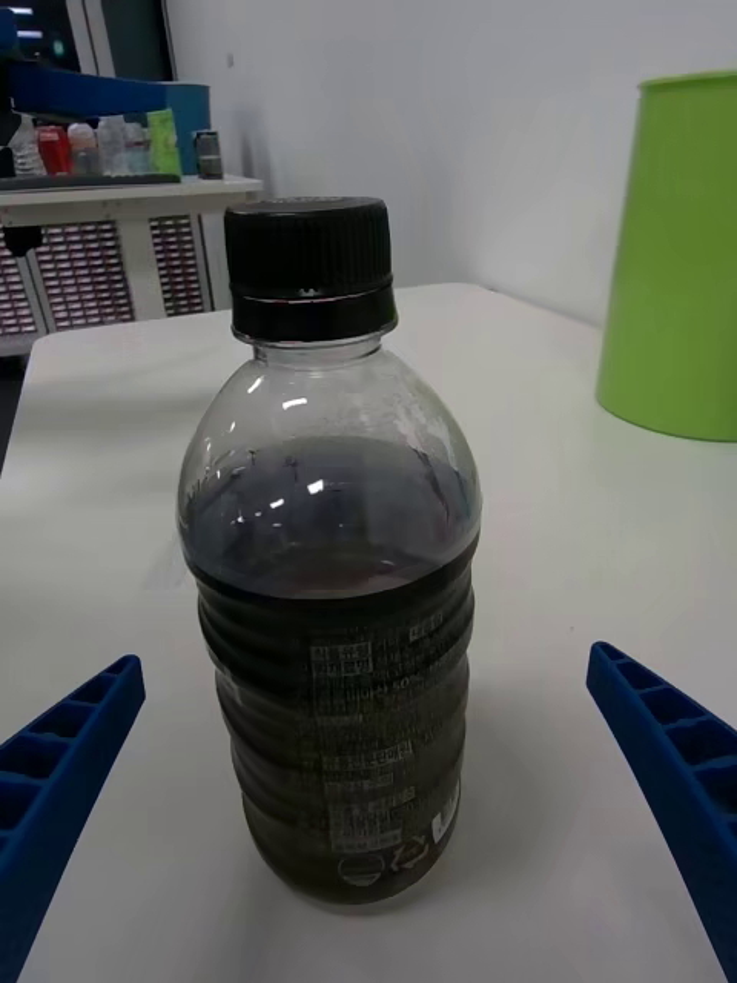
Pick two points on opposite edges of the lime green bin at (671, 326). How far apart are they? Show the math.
Physical span ≈ 22.3 cm
Edge pixels: (667, 79), (667, 432)
Span in the image = 432 - 79 = 353 px
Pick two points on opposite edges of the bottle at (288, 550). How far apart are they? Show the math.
Physical span ≈ 6.0 cm
Edge pixels: (183, 550), (473, 550)
Span in the image = 473 - 183 = 290 px
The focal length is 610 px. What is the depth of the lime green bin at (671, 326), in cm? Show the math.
Depth = focal length · physical span / span in the image = 610 · 22.3 / 353 = 38.5 cm
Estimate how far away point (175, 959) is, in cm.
16.4
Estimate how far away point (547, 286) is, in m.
0.76
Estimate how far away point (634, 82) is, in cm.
57.0
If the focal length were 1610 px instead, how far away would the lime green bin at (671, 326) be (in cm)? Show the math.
Depth = focal length · physical span / span in the image = 1610 · 22.3 / 353 = 101.7 cm
